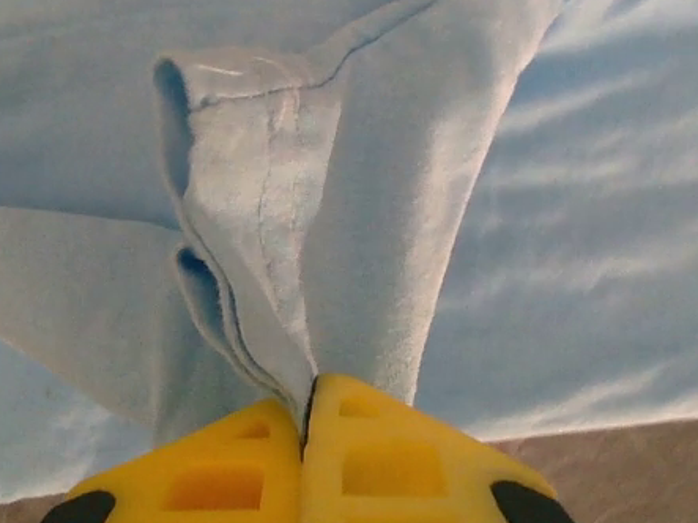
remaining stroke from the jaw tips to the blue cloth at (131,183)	65mm
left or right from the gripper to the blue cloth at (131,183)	left
